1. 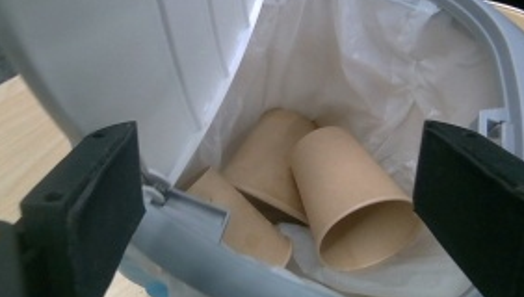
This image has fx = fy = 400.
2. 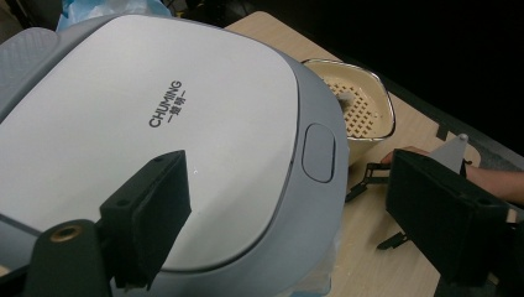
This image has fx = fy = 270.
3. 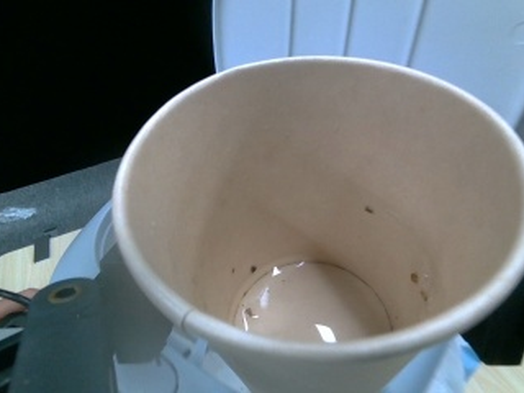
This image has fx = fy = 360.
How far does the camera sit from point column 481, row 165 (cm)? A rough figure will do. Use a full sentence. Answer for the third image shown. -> Point column 481, row 165 appears at a camera distance of 8 centimetres.
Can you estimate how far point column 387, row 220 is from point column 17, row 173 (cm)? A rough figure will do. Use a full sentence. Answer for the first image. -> The distance from point column 17, row 173 to point column 387, row 220 is 33 centimetres.
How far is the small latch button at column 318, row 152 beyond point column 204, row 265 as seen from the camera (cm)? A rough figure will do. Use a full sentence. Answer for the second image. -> With point column 204, row 265 set to zero depth, the small latch button at column 318, row 152 sits at 4 centimetres.
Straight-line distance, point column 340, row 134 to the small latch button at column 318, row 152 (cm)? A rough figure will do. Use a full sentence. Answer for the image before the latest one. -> In the real scene, point column 340, row 134 and the small latch button at column 318, row 152 are separated by 3 centimetres, point to point.
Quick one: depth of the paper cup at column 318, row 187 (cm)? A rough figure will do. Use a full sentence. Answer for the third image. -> The paper cup at column 318, row 187 is at a depth of 13 centimetres.
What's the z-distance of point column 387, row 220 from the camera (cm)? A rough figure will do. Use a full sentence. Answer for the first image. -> Relative to the camera, point column 387, row 220 sits at a depth of 29 centimetres.
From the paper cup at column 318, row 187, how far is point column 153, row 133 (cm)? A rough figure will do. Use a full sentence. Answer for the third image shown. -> The distance from the paper cup at column 318, row 187 to point column 153, row 133 is 7 centimetres.
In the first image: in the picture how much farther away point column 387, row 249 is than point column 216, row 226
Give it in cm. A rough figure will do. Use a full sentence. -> From the camera, point column 387, row 249 is more distant than point column 216, row 226 by 14 centimetres.
